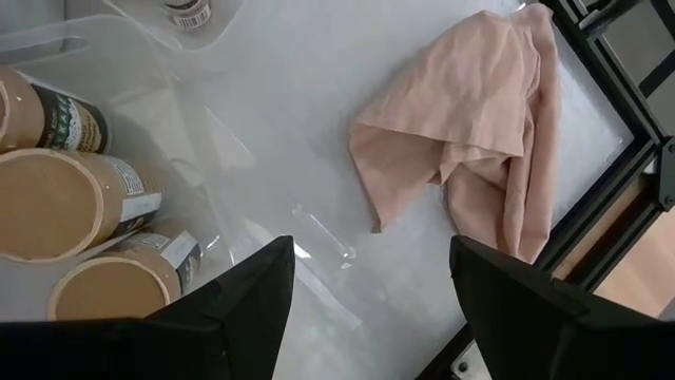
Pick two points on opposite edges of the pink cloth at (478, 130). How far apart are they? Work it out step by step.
Real size: about 18.0 cm
Edge pixels: (354, 124), (555, 134)
Size in pixels = sqrt((555 - 354)^2 + (134 - 124)^2) = 201 px
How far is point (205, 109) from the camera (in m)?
0.290
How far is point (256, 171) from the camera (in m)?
0.301
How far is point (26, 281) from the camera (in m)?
0.271
